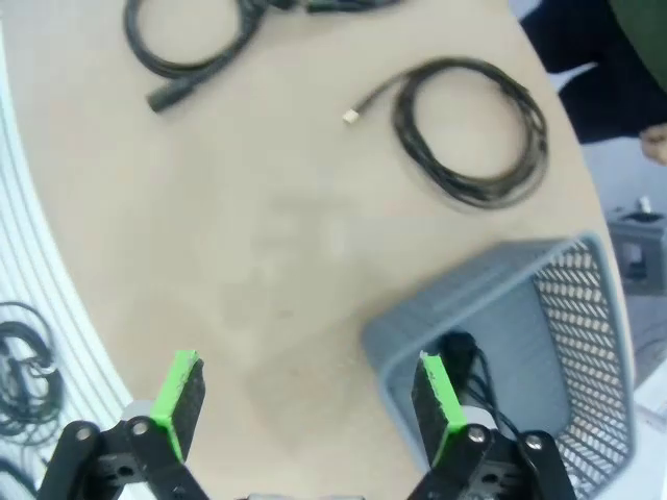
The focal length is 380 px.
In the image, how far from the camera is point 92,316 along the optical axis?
334mm

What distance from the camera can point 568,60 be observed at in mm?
620

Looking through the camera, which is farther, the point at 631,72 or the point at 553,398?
the point at 631,72

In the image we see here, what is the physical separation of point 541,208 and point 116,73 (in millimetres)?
490

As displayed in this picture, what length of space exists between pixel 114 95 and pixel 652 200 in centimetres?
211.9

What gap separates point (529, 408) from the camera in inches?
15.75

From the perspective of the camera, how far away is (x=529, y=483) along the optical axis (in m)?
0.075

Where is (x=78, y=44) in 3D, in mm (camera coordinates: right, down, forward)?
(-287, -242, 307)

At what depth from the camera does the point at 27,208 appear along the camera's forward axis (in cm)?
44.9

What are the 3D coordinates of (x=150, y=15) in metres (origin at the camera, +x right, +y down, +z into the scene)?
(-0.198, -0.264, 0.316)

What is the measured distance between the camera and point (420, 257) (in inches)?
14.67

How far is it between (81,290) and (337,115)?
1.036 ft

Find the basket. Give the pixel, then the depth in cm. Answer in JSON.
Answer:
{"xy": [521, 302], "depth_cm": 38.7}

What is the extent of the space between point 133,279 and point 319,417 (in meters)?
0.235

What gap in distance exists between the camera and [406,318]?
316 millimetres

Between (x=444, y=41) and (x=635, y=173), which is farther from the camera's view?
(x=635, y=173)

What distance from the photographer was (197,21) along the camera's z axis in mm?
325

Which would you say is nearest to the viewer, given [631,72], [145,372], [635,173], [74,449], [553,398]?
[74,449]
